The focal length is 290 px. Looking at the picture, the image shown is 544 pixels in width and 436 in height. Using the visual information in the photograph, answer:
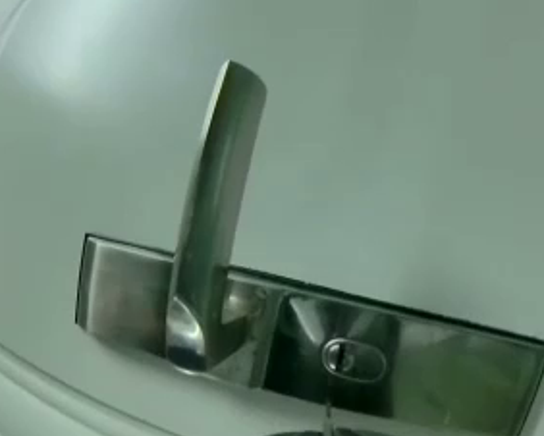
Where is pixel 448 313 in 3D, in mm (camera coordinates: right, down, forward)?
(102, 52, 142)

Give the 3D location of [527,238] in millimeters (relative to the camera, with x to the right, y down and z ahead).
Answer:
(155, 5, 138)

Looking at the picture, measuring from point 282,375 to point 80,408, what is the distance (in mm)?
188

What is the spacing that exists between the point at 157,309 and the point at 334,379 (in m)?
0.117

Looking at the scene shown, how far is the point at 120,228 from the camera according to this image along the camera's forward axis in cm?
20.4

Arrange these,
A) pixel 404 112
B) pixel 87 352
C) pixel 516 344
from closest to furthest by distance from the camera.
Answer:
1. pixel 516 344
2. pixel 404 112
3. pixel 87 352

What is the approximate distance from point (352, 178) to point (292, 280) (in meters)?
0.070

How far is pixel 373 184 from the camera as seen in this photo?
0.168 m

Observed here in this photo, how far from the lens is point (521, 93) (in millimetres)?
155

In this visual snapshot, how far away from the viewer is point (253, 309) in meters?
0.156

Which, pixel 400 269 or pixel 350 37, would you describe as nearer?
pixel 400 269

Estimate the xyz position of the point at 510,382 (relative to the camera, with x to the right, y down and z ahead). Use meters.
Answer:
(0.141, 0.093, 0.118)

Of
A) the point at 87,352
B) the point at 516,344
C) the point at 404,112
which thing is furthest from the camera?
the point at 87,352

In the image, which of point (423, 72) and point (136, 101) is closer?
point (423, 72)

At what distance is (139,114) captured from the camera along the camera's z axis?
0.715ft

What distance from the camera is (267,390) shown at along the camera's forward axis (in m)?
0.152

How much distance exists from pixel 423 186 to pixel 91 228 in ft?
0.759

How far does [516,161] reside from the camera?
149mm

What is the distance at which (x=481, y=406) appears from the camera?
0.394 ft

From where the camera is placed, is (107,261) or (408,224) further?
(107,261)

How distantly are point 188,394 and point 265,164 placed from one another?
159 mm

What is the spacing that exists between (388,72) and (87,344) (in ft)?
0.947

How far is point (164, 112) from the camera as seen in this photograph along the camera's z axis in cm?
21.2
